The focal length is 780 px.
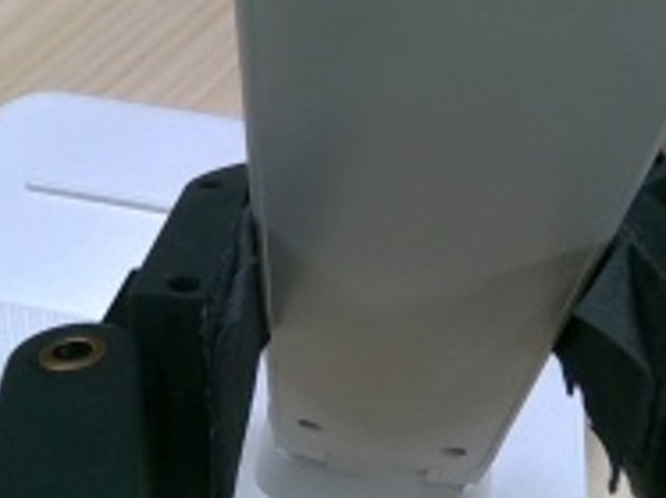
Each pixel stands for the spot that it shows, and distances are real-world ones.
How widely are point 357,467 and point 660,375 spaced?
3.33 inches

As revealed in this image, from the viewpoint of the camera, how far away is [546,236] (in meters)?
0.077

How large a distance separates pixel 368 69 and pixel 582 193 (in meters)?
0.024

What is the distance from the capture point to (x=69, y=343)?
72 millimetres

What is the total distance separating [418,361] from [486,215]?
30 mm

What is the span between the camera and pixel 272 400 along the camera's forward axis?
0.127 m

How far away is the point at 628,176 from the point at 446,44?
2.2 cm

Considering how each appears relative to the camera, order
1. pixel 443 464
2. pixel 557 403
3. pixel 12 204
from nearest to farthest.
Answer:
pixel 443 464 → pixel 557 403 → pixel 12 204

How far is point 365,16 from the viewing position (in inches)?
2.37

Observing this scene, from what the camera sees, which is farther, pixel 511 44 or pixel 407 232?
pixel 407 232

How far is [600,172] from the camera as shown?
0.069 meters

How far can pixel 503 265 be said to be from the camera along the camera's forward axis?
82mm

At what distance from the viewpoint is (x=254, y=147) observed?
7.5cm

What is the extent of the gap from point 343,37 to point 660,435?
0.165 ft

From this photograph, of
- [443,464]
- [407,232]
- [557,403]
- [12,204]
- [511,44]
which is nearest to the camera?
[511,44]

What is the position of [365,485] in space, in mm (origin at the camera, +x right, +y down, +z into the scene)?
(7, 47, 159)

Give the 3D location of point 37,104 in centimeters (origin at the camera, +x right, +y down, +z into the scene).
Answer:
(-8.6, -4.2, 22.3)

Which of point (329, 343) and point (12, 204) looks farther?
point (12, 204)

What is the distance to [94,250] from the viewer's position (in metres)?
0.196

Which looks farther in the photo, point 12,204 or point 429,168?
point 12,204

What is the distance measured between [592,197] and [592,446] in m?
0.128

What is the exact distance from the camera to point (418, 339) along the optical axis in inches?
3.77

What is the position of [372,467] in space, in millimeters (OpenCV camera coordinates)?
(8, 41, 149)
